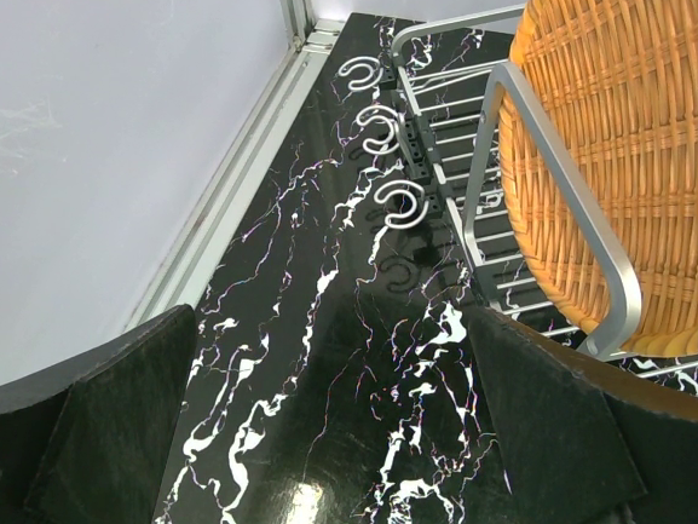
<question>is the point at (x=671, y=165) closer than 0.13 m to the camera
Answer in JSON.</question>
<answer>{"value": false}</answer>
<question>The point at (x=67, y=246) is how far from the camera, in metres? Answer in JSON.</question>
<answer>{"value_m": 0.401}</answer>
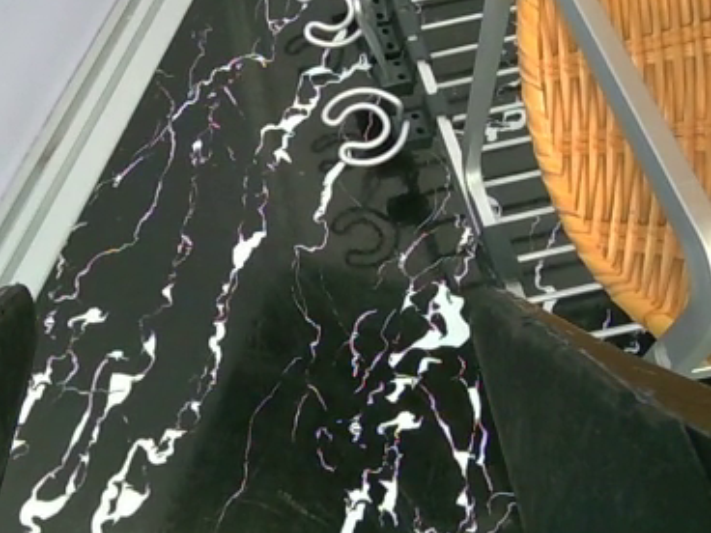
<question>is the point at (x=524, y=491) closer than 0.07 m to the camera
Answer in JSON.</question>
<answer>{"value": false}</answer>
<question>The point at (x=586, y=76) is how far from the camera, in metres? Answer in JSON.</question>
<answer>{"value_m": 0.253}</answer>
